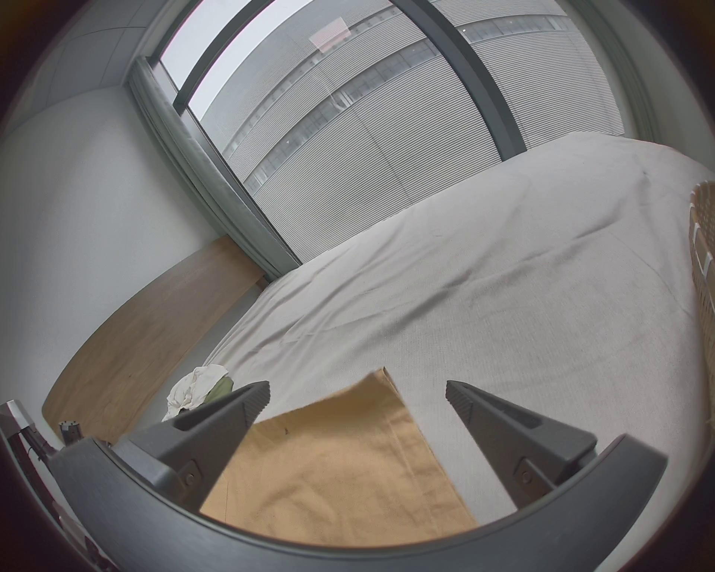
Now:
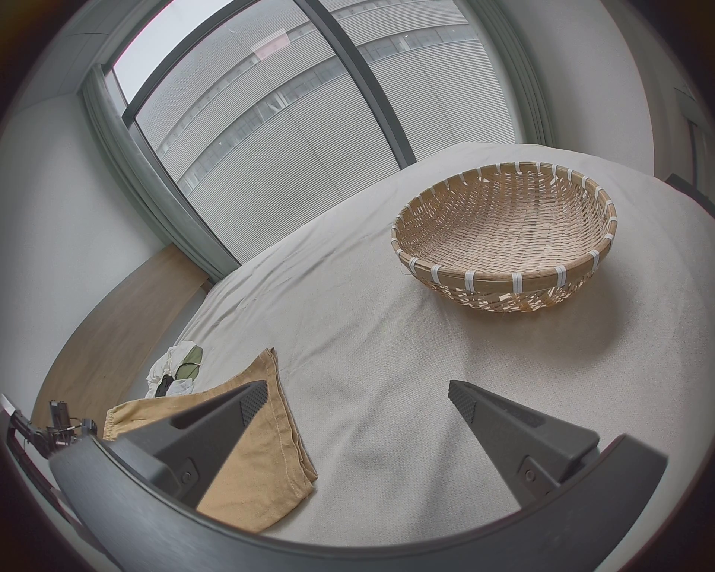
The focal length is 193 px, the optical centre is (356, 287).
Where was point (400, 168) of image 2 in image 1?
[503, 158]
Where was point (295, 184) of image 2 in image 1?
[373, 172]
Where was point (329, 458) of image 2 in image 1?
out of view
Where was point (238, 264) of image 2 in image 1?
[298, 262]
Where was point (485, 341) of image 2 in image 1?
out of view
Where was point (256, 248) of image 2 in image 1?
[322, 246]
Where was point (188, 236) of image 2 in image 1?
[244, 228]
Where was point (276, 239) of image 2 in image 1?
[344, 239]
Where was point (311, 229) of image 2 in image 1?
[397, 230]
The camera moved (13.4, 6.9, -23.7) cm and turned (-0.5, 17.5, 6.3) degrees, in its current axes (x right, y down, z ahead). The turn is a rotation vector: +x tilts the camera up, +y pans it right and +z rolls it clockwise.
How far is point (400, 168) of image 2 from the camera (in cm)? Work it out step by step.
Match in image 1: (503, 158)
Lens distortion: too large to triangulate
Depth by eye ~ 108.4 cm
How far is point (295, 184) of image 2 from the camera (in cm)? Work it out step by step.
Match in image 1: (373, 172)
Lens distortion: too large to triangulate
Depth by eye ~ 109.8 cm
